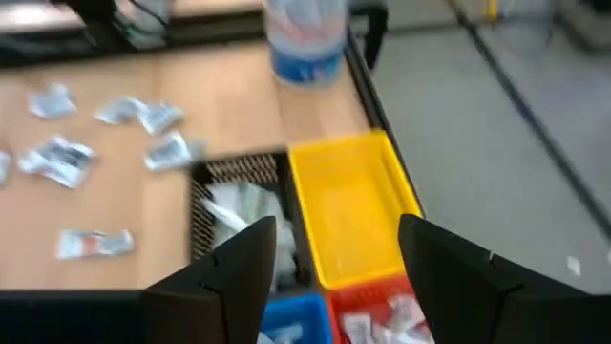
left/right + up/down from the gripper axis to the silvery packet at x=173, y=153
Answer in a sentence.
It's 185 mm left and 61 mm down.

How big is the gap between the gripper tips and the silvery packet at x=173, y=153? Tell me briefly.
349 mm away.

